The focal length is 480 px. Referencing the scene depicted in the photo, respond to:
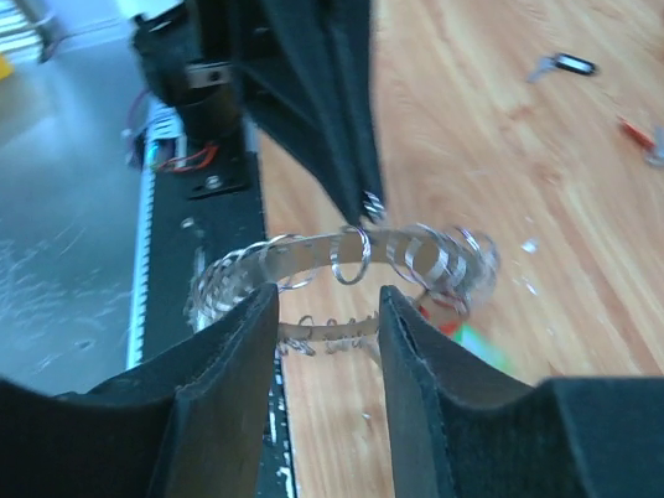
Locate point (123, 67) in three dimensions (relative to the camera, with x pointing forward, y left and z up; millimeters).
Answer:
(665, 289, 251)

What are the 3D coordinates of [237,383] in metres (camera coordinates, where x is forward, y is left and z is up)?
(0.088, 0.017, -0.024)

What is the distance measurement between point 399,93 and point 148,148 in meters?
0.298

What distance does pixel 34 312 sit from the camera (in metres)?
0.459

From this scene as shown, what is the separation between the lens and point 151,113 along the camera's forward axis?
59.6 cm

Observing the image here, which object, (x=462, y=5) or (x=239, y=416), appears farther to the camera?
(x=462, y=5)

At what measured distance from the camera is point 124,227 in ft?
1.640

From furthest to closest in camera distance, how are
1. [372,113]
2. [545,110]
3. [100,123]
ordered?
1. [100,123]
2. [545,110]
3. [372,113]

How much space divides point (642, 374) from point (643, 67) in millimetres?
352

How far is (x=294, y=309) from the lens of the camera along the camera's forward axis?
0.418 m

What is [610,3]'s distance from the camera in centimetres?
57.2

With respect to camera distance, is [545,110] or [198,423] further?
[545,110]

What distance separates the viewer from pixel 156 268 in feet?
1.518

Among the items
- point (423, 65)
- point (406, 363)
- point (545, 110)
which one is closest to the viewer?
point (406, 363)

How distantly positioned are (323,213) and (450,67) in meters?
0.248

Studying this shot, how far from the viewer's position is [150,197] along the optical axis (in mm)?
516

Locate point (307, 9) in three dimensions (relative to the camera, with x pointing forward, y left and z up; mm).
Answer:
(156, 8, 79)

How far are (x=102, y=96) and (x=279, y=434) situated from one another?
509mm

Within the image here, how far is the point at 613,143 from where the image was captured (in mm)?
456

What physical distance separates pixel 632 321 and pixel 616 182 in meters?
0.139

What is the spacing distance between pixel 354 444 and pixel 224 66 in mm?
270

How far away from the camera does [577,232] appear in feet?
1.346

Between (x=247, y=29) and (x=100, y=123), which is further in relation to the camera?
(x=100, y=123)
